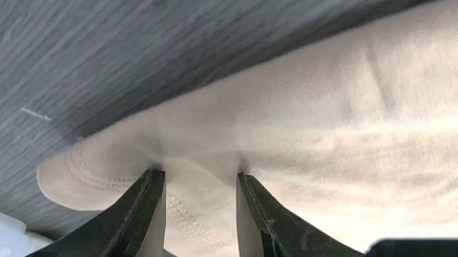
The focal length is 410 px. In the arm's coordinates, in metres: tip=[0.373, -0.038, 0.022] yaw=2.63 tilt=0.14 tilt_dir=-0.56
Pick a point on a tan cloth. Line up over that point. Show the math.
Tan cloth: at (398, 127)
Where the gripper would land: (200, 174)
Offset right in the picture ≈ 0.056 m
Offset up in the picture ≈ 0.039 m
Picture right, in the arm's axes = (cos(yaw), sin(yaw)) = (cos(2.63), sin(2.63)) = (-0.872, 0.490)
Picture up, in the arm's axes = (-sin(yaw), cos(yaw)) = (-0.490, -0.872)
Move = offset right × picture right + offset up × picture up = 0.056 × (-0.872, 0.490) + 0.039 × (-0.490, -0.872) = (-0.068, -0.007) m
Goal = tip + move = (0.373, -0.038) + (-0.068, -0.007) = (0.305, -0.045) m
Distance to move = √((-0.068)² + (-0.007)²) = 0.068 m
Lined up already (within 0.02 m)? 0.068 ≥ 0.02, so no
